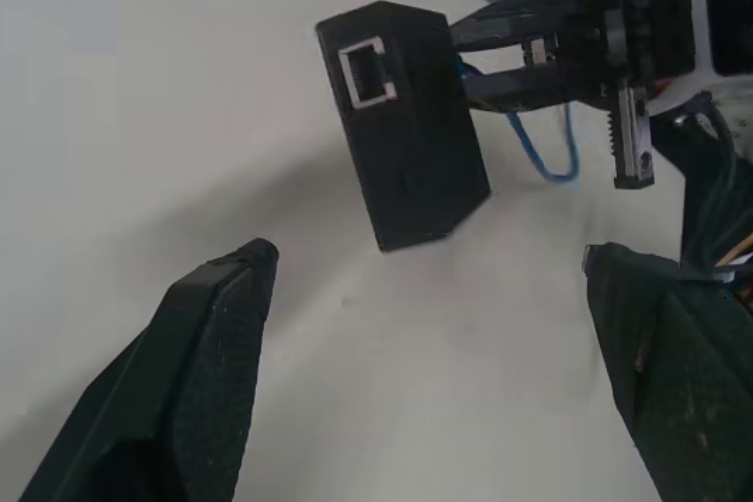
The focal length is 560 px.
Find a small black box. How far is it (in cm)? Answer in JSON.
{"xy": [388, 51], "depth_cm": 12.8}
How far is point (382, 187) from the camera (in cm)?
13.3
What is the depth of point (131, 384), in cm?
6.2
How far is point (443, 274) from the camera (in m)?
0.255
